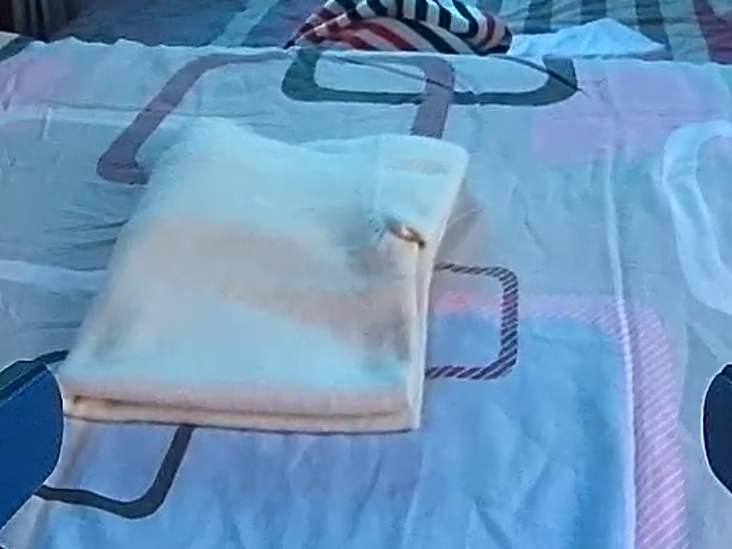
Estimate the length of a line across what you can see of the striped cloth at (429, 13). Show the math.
True size ≈ 26.7 cm
Endpoints: (318, 8), (496, 17)
Size in the image = √((496 − 318)² + (17 − 8)²) = 178 px
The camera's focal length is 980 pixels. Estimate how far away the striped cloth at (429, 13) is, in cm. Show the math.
Depth = focal length × true size / size in the image = 980 × 26.7 / 178 = 147.0 cm
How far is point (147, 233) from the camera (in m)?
0.560
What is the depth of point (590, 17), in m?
1.781
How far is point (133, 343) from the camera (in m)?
0.490
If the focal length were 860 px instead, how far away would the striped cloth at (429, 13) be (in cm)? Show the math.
Depth = focal length × true size / size in the image = 860 × 26.7 / 178 = 129.0 cm
